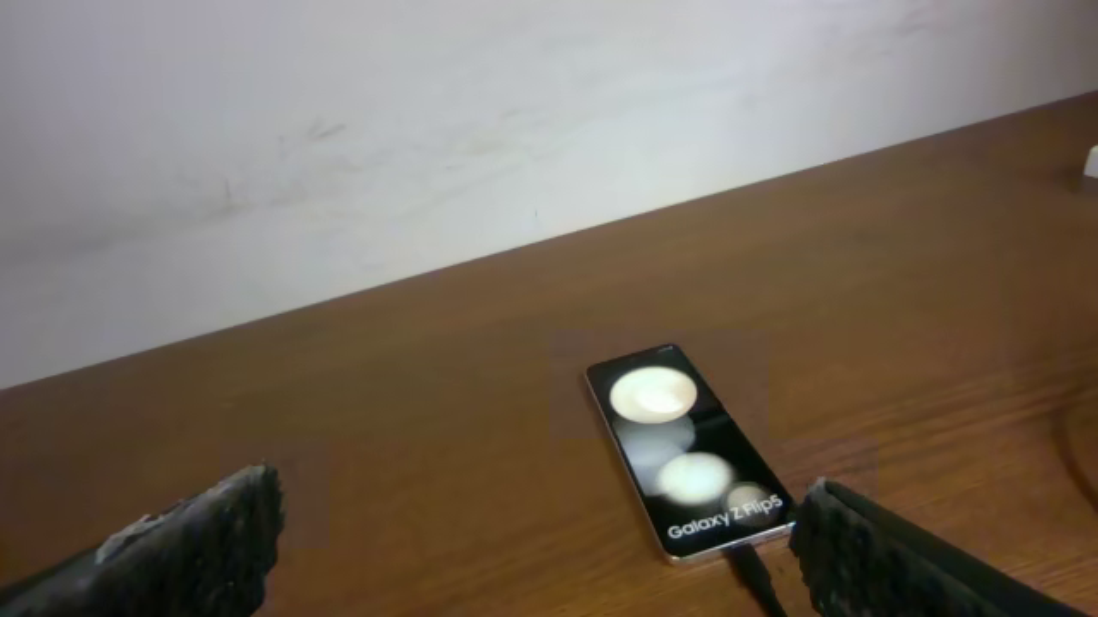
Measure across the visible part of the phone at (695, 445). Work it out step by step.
Real size ≈ 7.1 cm
Opposite edges: (630, 475), (738, 427)
Apparent size = sqrt((738 - 630)^2 + (475 - 427)^2) = 118 px
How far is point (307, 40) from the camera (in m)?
0.498
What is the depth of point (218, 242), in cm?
56.0
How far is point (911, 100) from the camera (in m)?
0.660
